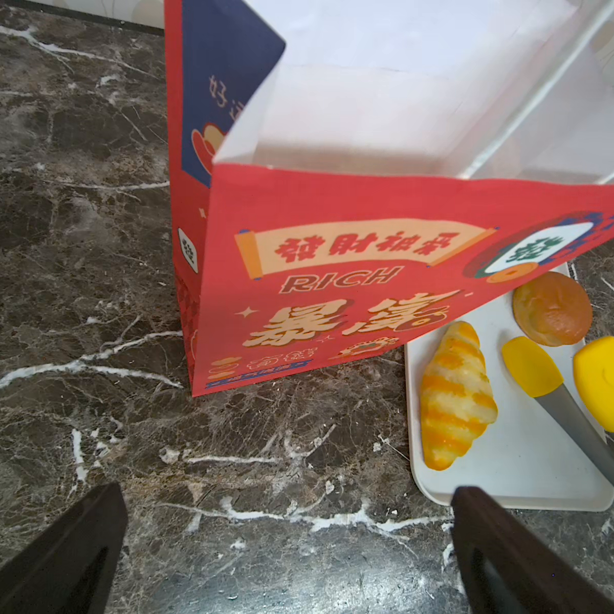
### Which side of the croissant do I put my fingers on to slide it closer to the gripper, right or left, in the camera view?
right

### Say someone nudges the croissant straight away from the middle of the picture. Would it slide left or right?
right

